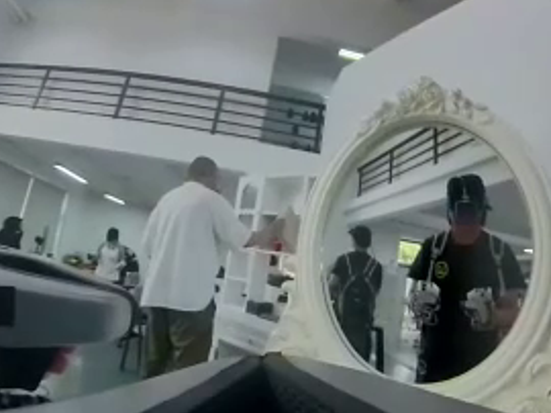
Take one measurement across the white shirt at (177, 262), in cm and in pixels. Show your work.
True size ≈ 68.7 cm
Endpoints: (152, 306), (218, 195)
Size in pixels = √((218 - 152)² + (306 - 195)²) = 129 px
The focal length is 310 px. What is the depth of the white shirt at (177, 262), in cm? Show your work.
Distance from the camera = focal length × true size / size in pixels = 310 × 68.7 / 129 = 165.1 cm
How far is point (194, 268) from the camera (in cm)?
156.7
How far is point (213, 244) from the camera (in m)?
1.635
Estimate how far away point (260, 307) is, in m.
2.169
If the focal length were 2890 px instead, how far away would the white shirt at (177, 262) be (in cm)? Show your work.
Distance from the camera = focal length × true size / size in pixels = 2890 × 68.7 / 129 = 1539.1 cm
